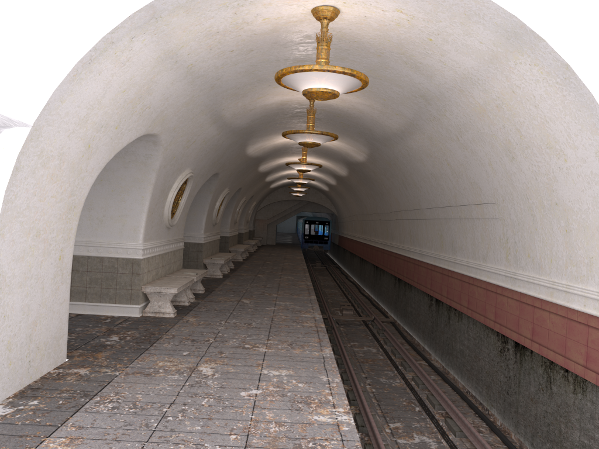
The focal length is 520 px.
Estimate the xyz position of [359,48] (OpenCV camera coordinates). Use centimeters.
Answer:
(76, -223, 655)

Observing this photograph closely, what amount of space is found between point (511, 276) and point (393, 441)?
277 centimetres

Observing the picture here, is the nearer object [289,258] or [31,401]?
[31,401]

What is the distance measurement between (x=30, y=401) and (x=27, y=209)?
5.68 ft

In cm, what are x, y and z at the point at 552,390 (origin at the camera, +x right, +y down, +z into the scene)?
(301, 197, 617)

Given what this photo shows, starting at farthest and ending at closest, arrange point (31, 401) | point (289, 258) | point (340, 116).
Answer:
point (289, 258)
point (340, 116)
point (31, 401)

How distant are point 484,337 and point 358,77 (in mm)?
5162

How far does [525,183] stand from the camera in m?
6.38

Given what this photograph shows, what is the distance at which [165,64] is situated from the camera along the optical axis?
18.5 ft

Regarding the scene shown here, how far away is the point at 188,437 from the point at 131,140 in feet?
12.8

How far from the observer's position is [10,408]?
4.47 metres

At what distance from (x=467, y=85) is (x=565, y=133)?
140 centimetres

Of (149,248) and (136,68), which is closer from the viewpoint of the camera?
(136,68)

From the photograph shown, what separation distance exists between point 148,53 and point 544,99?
3.91 metres

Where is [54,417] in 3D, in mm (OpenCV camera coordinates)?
(-2044, 1614, 4332)

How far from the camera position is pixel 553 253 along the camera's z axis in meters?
6.07

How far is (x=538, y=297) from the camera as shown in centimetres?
636

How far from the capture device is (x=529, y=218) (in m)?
6.54

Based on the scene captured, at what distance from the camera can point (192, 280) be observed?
1014 centimetres

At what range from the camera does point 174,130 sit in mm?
7787

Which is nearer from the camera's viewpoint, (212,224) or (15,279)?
(15,279)

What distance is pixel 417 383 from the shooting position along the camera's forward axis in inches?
357

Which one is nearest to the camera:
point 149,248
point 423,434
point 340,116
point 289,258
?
point 423,434
